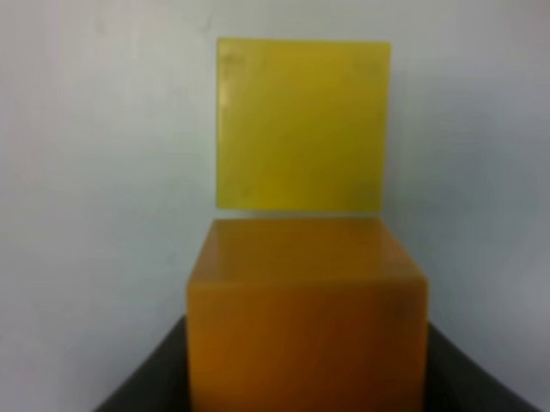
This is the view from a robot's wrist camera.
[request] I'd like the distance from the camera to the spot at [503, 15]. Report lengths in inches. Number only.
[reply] 6.2
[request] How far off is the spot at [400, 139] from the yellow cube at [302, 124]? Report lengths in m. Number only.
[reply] 0.054
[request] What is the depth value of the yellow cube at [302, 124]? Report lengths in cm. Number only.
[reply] 12.0
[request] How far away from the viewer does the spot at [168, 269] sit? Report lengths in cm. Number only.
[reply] 16.6
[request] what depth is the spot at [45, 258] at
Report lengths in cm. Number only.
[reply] 16.4
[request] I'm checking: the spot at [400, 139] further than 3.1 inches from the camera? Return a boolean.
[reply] true
